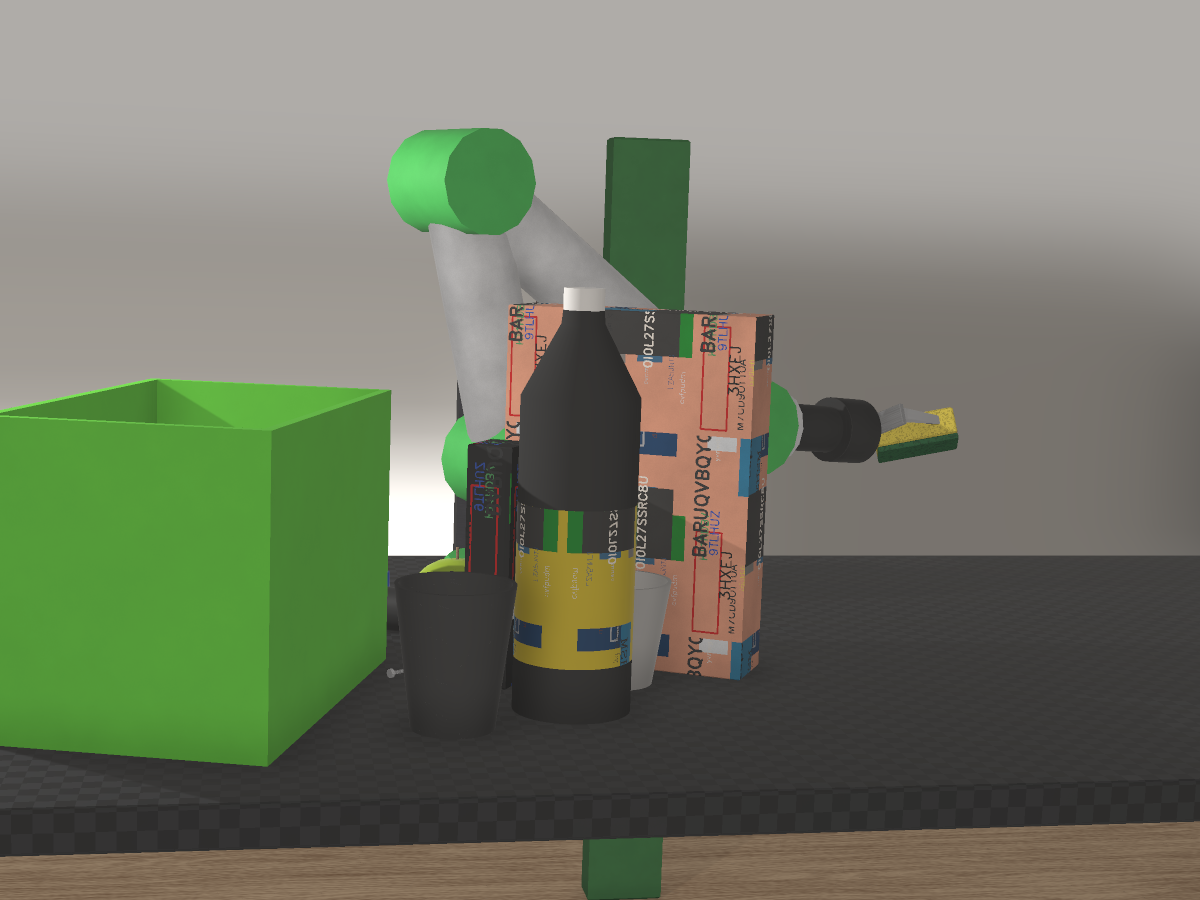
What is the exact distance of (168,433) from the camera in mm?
1154

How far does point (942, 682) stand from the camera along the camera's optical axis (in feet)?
4.764

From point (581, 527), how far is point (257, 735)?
269 mm

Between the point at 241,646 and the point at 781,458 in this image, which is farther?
the point at 781,458

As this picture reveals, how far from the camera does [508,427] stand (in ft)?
4.852

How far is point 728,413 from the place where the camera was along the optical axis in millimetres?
1414

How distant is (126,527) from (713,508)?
475 millimetres

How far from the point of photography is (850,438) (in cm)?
193.3

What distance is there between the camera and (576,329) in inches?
50.60

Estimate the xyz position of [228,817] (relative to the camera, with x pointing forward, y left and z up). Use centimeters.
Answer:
(109.7, 22.6, -22.4)

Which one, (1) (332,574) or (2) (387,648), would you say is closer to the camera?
(1) (332,574)

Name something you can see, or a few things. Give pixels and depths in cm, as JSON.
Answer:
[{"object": "bottle", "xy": [576, 524], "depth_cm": 127.6}]

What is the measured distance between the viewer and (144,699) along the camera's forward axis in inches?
46.37

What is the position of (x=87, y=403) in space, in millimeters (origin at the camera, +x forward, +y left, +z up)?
(1326, 377, 34)

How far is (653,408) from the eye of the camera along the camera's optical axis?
56.49 inches

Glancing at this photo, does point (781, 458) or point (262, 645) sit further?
point (781, 458)

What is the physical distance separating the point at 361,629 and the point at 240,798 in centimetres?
29.2

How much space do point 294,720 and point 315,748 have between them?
0.084 ft
